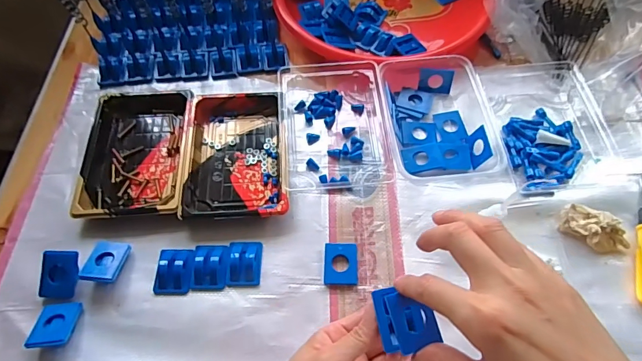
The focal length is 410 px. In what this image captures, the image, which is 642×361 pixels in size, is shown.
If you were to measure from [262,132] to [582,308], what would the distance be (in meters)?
0.362

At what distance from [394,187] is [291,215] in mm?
117

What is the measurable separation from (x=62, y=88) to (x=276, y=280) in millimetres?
380

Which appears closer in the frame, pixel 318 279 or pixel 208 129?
pixel 318 279

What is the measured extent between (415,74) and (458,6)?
0.581 ft

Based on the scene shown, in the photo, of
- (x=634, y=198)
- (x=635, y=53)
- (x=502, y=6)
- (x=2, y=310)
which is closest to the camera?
(x=2, y=310)

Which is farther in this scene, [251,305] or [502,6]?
[502,6]

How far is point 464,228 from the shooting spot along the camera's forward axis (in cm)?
25.2

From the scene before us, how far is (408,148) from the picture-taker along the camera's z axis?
1.555ft

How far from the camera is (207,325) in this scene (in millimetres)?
382

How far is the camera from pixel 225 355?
0.370 m

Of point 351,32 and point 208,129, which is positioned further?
point 351,32

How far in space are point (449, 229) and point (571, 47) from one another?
428mm

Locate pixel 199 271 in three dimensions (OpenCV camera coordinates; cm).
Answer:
(-11.9, 8.9, 40.1)

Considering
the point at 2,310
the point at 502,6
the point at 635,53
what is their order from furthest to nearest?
the point at 502,6, the point at 635,53, the point at 2,310

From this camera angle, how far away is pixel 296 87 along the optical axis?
52.7 centimetres

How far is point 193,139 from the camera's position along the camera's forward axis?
46.5cm

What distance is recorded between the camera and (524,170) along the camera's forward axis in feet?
1.501

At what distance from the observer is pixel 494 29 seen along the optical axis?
551mm

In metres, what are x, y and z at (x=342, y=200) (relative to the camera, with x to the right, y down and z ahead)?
(0.024, 0.022, 0.444)

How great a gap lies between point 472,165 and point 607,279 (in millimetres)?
168

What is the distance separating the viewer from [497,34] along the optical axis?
1.790 feet

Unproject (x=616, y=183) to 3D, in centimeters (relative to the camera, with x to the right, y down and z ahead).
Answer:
(32.2, 0.3, 44.6)
